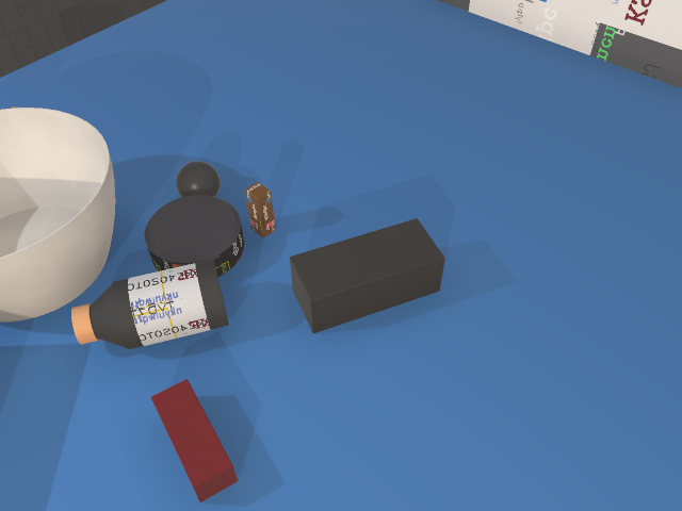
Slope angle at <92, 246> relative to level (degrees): 75
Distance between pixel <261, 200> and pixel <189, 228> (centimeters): 7
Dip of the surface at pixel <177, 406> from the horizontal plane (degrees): 0
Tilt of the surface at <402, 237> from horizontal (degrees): 0
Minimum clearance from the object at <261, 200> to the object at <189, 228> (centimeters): 1
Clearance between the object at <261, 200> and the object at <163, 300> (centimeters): 7
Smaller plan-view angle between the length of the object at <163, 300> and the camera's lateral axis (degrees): 17
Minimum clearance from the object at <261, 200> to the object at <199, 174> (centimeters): 5
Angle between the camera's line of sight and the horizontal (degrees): 48
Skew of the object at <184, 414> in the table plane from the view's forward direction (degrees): 31
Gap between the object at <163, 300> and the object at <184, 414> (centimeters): 4
